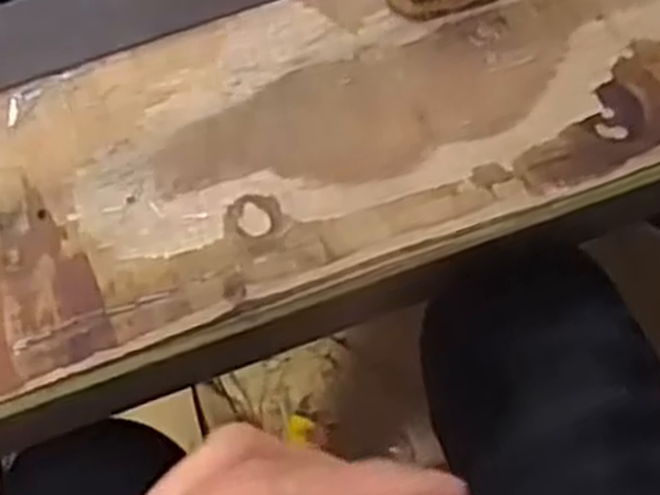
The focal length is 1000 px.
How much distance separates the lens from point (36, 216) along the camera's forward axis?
17.89 inches

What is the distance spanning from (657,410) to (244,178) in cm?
21.1

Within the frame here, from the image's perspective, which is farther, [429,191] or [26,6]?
[26,6]

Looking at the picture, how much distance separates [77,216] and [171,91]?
0.258 ft

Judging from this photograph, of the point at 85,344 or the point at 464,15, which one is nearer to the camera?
the point at 85,344

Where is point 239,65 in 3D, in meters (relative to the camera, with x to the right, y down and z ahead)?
(-0.044, -0.089, 0.487)

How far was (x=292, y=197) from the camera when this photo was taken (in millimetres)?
448

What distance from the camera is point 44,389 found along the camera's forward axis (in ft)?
1.369

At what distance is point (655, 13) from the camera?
474mm

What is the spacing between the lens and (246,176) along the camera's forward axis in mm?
455

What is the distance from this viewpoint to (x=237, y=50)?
0.492m

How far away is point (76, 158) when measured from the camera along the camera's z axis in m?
0.469

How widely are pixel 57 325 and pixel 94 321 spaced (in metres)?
0.016

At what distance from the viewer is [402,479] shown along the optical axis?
0.218 meters

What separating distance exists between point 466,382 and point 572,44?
169 millimetres

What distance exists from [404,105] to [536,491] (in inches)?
7.43

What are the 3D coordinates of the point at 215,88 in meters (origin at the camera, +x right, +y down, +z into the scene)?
(-0.056, -0.077, 0.482)

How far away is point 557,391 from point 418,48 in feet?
0.572

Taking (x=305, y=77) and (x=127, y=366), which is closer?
(x=127, y=366)

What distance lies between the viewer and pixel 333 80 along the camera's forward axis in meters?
0.477

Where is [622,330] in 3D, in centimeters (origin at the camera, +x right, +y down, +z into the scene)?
(13.2, 3.7, 45.3)
